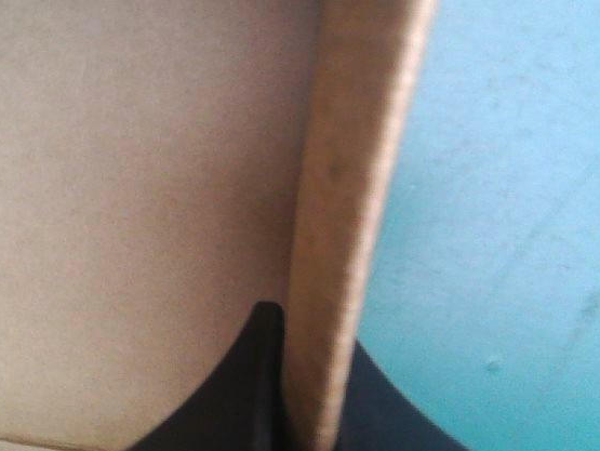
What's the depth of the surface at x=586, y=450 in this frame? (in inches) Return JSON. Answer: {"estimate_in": 7.7}
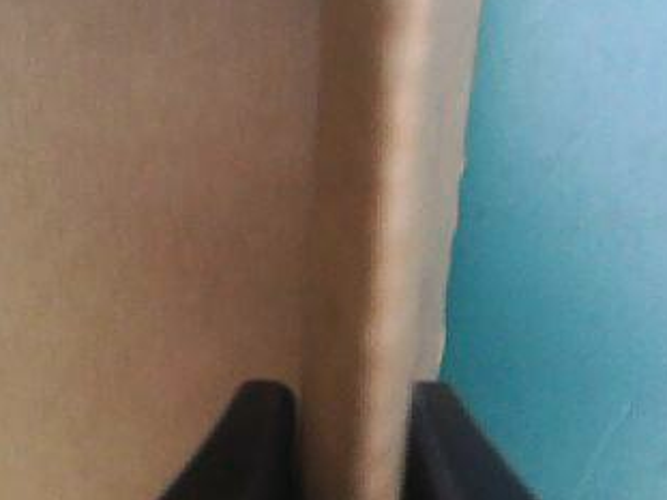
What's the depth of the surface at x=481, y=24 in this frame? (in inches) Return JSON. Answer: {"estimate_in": 8.0}
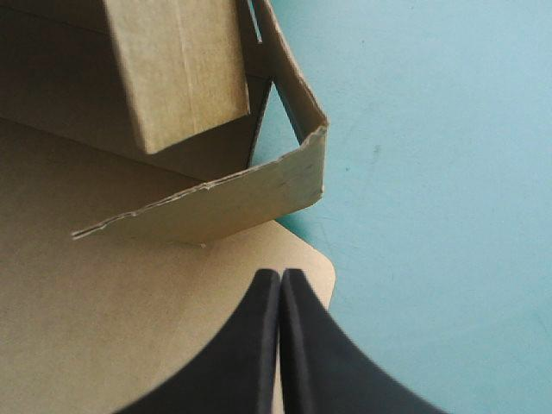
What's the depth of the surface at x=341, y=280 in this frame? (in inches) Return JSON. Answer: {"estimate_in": 13.1}
